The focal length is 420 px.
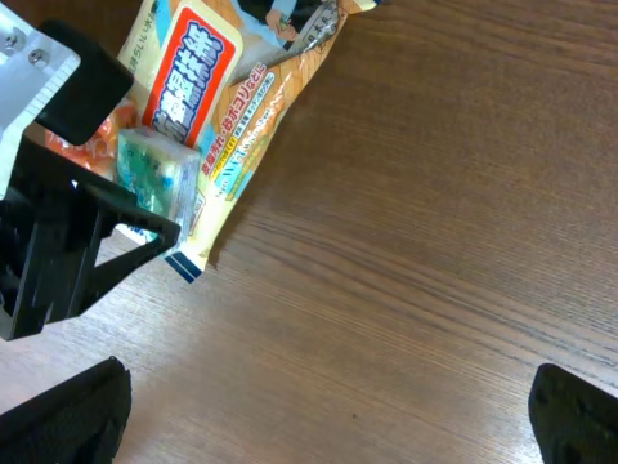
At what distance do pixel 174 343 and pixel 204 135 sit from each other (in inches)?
6.94

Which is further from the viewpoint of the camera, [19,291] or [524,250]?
[524,250]

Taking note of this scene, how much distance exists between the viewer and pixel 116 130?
0.273 metres

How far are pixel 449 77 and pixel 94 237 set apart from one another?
0.207 m

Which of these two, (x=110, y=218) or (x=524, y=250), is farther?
(x=524, y=250)

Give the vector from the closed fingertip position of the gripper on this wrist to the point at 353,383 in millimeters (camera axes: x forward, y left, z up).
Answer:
(203, -28, -74)

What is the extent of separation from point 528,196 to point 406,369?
0.137m

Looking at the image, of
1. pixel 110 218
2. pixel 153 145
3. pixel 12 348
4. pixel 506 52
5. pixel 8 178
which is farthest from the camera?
pixel 12 348

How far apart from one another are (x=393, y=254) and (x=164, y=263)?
0.181m

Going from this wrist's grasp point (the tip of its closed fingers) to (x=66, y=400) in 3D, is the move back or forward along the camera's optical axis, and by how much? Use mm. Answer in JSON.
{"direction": "back", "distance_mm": 19}

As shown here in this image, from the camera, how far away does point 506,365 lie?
0.849ft

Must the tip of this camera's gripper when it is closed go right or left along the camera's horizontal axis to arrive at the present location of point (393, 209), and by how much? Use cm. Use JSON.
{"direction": "right", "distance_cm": 5.0}

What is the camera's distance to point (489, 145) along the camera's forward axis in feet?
0.782

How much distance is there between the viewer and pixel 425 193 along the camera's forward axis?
0.256 meters

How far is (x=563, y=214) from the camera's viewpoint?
232mm

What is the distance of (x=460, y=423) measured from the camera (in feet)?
0.907

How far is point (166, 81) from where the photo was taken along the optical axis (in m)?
0.268

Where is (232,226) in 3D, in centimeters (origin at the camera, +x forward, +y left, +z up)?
(30.7, 5.5, 0.4)

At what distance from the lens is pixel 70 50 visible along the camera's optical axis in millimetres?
166

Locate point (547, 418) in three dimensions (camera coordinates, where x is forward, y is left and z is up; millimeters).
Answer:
(85, -50, -39)

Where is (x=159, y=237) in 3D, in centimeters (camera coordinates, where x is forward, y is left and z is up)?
(26.2, 9.2, -0.4)

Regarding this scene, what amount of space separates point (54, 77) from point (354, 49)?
6.44 inches

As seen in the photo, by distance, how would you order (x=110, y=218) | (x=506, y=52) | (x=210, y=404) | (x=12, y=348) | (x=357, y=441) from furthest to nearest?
(x=12, y=348)
(x=210, y=404)
(x=357, y=441)
(x=506, y=52)
(x=110, y=218)

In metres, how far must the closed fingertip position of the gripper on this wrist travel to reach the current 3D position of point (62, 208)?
0.146

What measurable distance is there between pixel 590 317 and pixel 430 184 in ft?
0.400

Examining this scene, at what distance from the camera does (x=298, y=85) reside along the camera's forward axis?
243 millimetres

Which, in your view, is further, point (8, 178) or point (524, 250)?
point (524, 250)
